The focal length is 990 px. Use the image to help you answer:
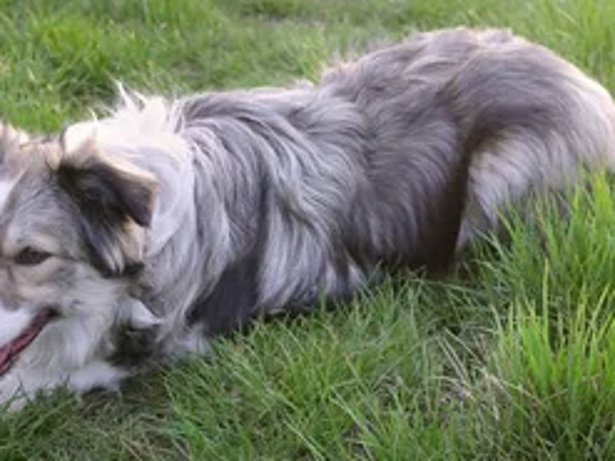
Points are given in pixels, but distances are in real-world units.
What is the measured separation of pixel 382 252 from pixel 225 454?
1096mm

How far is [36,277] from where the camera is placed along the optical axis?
2.96m

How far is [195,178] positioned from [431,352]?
97 cm

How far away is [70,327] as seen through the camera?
3.13 m

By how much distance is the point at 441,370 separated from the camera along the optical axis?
3.05 meters

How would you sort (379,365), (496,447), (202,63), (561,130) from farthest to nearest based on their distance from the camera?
(202,63) > (561,130) > (379,365) > (496,447)

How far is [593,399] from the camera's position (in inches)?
99.2

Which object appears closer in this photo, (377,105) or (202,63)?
(377,105)

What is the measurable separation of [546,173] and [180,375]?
1.48m

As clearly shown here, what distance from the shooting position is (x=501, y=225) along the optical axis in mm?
3606

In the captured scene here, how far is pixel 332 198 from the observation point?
3518 millimetres

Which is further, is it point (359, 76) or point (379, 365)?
point (359, 76)

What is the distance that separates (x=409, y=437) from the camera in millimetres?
2561

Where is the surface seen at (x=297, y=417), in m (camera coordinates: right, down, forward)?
(-0.03, 0.52, 2.81)

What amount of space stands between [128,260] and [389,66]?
4.60 feet

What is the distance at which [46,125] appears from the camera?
4.44 m

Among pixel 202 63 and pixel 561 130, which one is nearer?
pixel 561 130

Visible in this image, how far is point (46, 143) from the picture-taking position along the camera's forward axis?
3.15 meters

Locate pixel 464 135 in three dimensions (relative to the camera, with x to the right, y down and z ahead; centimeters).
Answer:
(58, -35, 361)

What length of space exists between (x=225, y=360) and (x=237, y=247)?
427 mm

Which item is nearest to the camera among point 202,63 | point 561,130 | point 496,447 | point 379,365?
point 496,447

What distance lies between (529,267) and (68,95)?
8.95 ft

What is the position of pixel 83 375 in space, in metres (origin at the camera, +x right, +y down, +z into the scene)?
(-0.72, 0.46, 3.19)
